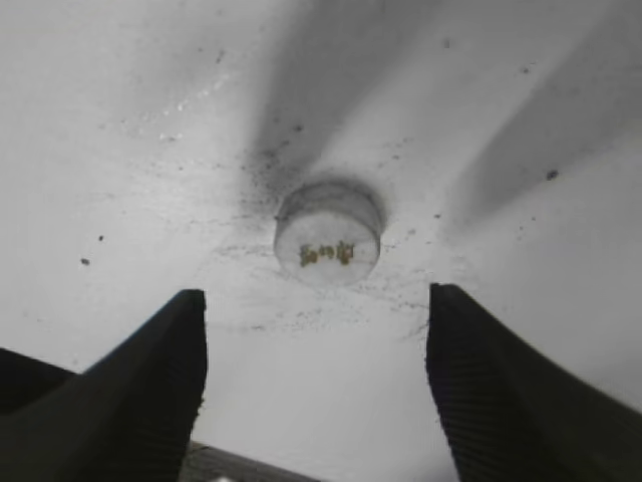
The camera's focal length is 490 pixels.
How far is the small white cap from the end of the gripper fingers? It's 0.9 inches.
